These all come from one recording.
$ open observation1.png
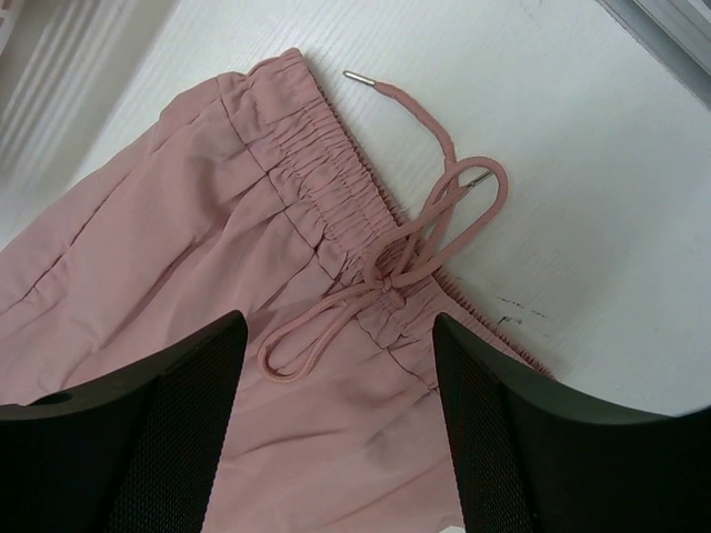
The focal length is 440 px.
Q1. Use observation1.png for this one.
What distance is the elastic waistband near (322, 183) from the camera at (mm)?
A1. 219

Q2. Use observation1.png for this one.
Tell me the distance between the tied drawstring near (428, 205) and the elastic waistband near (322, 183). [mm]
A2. 56

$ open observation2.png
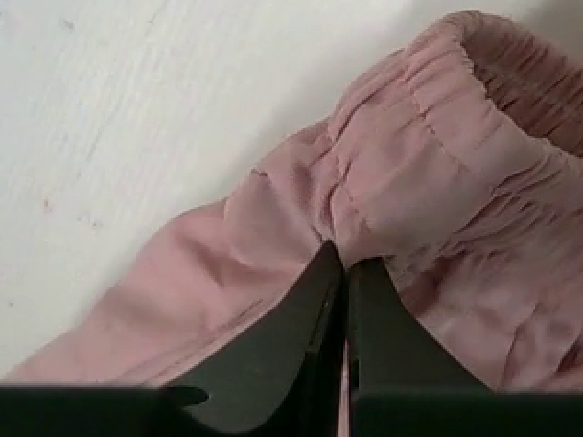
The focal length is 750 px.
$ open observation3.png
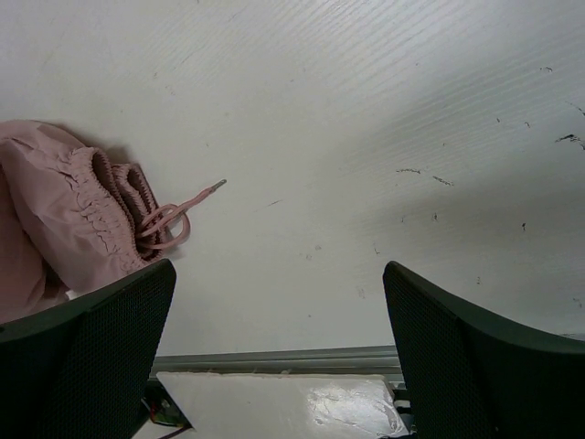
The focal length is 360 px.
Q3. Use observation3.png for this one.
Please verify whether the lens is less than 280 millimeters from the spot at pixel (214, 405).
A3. no

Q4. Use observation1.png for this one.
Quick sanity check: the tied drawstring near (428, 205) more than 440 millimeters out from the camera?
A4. no

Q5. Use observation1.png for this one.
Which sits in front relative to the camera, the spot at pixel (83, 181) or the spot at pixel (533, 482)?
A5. spot at pixel (533, 482)

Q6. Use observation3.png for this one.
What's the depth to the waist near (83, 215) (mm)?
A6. 363

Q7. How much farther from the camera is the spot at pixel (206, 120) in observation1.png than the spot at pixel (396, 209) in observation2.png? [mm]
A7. 61

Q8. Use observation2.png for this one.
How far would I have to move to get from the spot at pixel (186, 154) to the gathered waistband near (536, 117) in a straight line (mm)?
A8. 116

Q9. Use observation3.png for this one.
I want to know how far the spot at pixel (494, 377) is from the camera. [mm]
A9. 68

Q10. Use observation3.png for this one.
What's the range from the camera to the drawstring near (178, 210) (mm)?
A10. 356

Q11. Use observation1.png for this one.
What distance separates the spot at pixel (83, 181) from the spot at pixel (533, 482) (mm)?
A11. 257

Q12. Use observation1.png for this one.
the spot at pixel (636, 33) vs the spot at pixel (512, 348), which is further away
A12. spot at pixel (512, 348)

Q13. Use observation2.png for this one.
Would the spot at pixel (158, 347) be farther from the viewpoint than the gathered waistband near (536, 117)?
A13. yes

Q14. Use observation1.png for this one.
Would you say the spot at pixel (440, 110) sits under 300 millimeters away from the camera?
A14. yes

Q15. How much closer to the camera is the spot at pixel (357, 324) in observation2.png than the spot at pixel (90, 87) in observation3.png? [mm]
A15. 244

